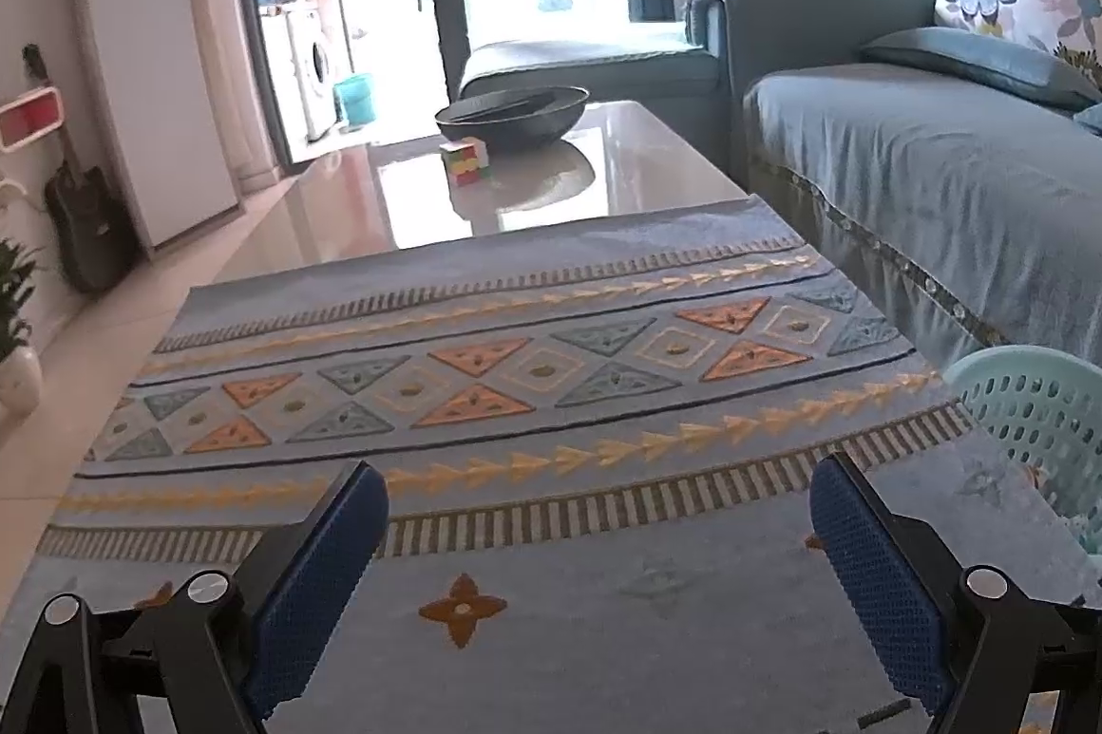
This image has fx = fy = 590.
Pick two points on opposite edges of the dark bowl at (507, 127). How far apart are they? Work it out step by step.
True size ≈ 22.5 cm
Opposite edges: (438, 124), (580, 116)
Size in the image = √((580 - 438)² + (124 - 116)²) = 142 px
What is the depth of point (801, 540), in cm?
27.6
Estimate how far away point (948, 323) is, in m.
0.788
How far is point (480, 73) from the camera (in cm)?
153.4
